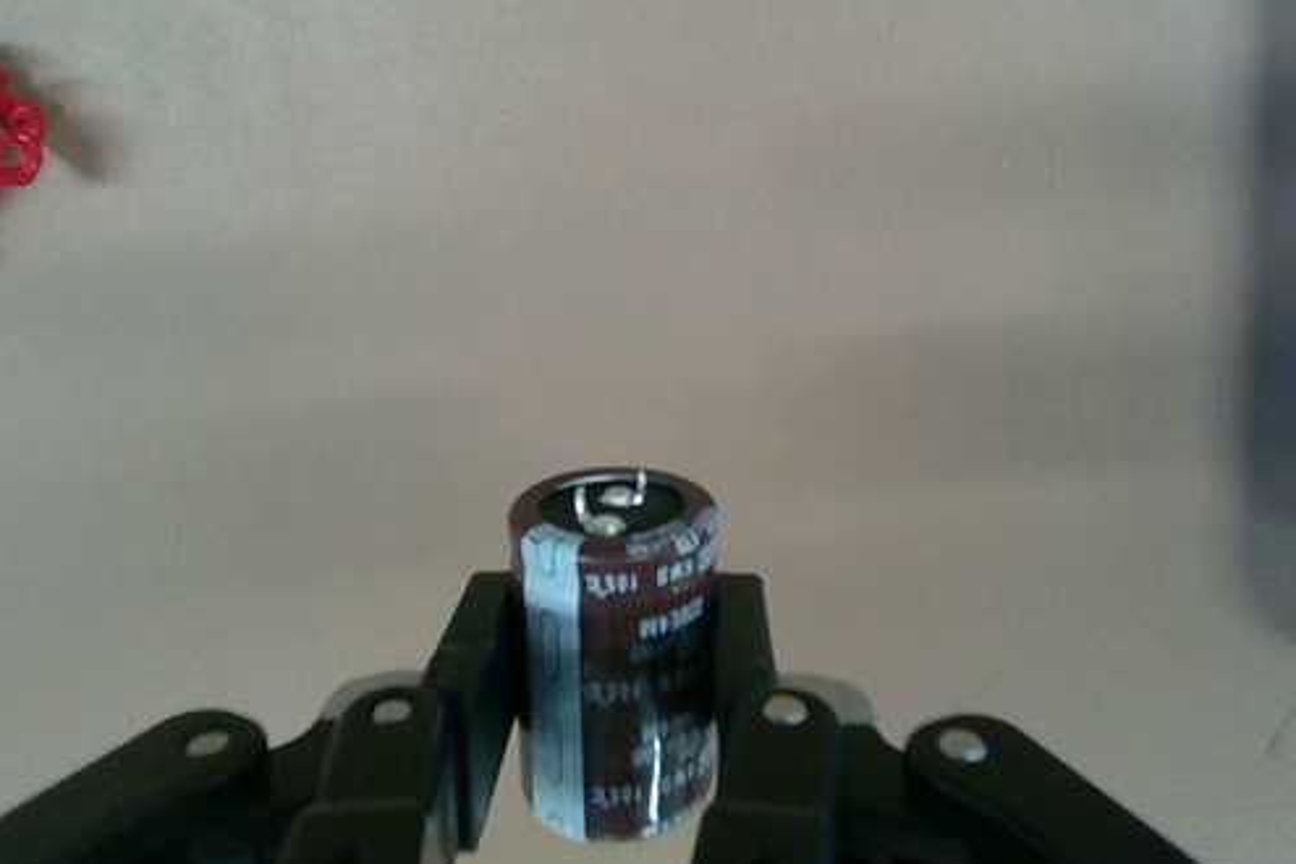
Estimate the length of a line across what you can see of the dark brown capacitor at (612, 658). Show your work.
Physical size ~ 5.2 cm
Opposite edges: (612, 469), (612, 839)
Apparent size = 839 - 469 = 370 px
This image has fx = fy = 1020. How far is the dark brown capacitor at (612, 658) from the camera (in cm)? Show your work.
Distance from the camera = focal length * physical size / apparent size = 1020 * 5.2 / 370 = 14.3 cm
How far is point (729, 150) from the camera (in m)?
0.296
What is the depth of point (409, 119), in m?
0.299
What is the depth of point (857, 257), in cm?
30.1
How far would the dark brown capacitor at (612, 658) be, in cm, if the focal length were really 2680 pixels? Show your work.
Distance from the camera = focal length * physical size / apparent size = 2680 * 5.2 / 370 = 37.7 cm
